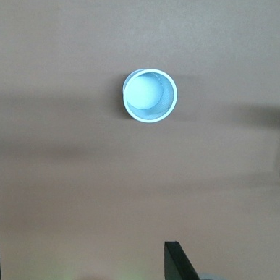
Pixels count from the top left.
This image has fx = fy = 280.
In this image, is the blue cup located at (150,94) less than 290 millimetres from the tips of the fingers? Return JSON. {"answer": false}
